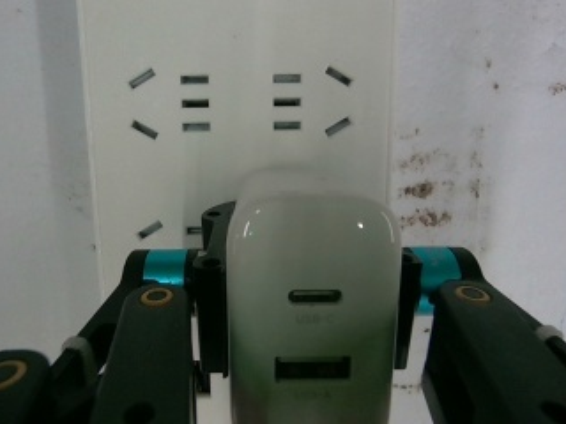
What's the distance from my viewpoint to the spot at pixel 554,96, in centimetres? The camera is 14.4 cm from the spot at pixel 554,96.
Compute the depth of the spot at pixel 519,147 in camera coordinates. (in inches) Estimated at 5.7 in.
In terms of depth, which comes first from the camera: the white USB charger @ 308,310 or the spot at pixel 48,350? That would be the white USB charger @ 308,310.
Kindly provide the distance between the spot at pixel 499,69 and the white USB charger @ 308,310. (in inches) The distance is about 4.8 in.
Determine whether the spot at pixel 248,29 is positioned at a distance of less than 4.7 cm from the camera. nope
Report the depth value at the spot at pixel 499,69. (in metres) I'd say 0.140 m.
